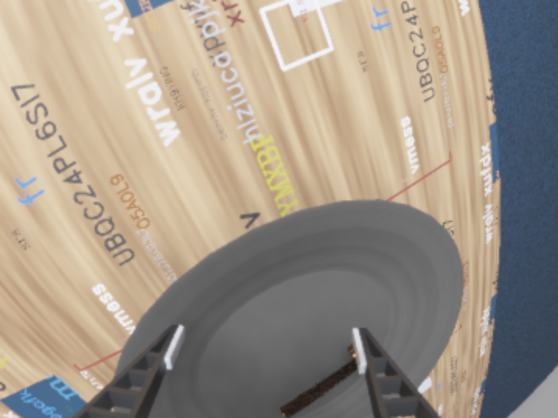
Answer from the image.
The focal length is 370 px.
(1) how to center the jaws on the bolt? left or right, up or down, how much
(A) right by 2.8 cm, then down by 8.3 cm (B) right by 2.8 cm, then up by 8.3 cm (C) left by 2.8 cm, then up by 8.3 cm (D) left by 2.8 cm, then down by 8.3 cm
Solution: A
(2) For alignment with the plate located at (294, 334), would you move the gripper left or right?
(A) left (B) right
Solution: B
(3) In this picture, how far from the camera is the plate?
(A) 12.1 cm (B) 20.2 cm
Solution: B
